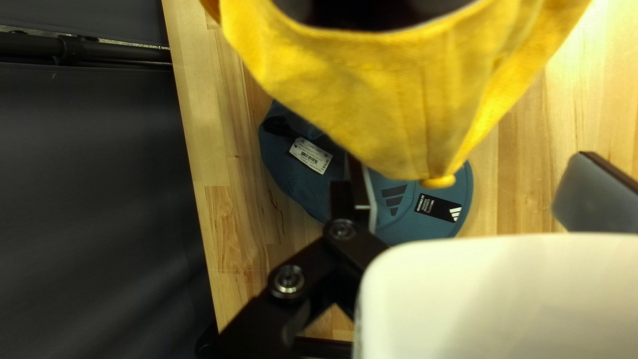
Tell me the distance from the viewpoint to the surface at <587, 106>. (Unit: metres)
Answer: Roughly 0.391 m
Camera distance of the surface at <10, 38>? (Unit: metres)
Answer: Roughly 0.328 m
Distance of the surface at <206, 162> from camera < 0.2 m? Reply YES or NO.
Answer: NO
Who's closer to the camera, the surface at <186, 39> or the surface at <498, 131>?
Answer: The surface at <498, 131>
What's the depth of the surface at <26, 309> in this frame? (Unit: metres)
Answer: Roughly 0.387 m
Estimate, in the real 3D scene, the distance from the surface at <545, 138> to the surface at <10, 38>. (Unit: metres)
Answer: Roughly 0.564 m
